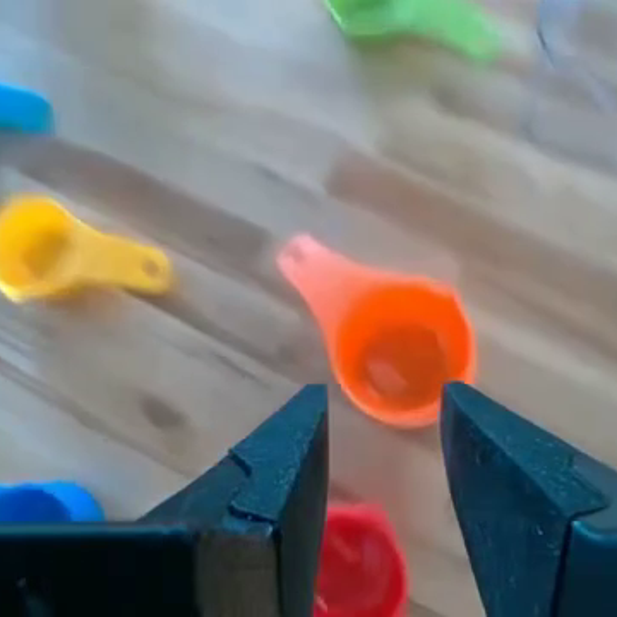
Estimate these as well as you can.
**Question:** Should I tell a person facing the camera to turn to their right from the red cup near (364, 566) to find the blue cup near (36, 503)?
**Answer:** Yes.

**Question:** In image terms, which way, left or right, should the gripper shift to go from the orange cup near (389, 316) over to the blue cup near (36, 503)?
**Answer:** Left.

**Question:** Measuring in pixels up from the bottom edge of the photo, is the blue cup near (36, 503) at a greater height than the orange cup near (389, 316)?
**Answer:** No.

